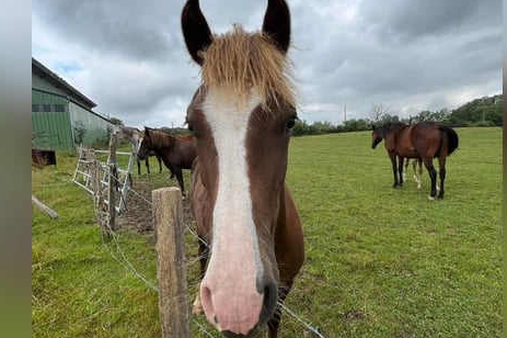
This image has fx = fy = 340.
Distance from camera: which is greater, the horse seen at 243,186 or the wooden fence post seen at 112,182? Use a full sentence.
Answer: Of the horse seen at 243,186 and the wooden fence post seen at 112,182, the one with the larger depth is the wooden fence post.
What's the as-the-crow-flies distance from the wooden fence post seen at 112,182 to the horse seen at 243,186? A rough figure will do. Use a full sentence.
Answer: From the wooden fence post seen at 112,182 to the horse seen at 243,186 it is 3.4 m.
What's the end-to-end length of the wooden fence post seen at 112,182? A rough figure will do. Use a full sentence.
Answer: Measured end to end, the wooden fence post seen at 112,182 is approximately 1.2 m.
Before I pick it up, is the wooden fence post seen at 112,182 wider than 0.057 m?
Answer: yes
